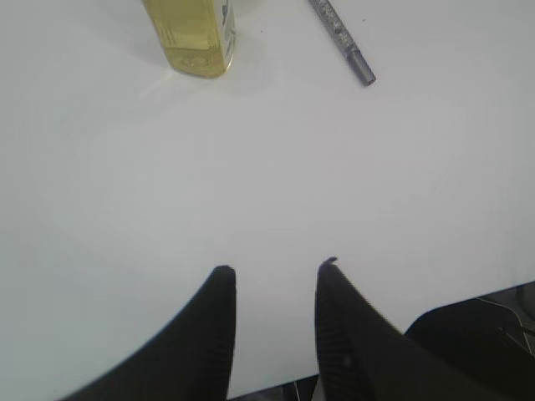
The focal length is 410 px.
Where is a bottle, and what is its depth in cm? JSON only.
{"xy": [194, 38], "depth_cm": 33.2}
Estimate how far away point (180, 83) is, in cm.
38.8
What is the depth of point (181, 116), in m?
0.381
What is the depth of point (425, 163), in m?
0.375
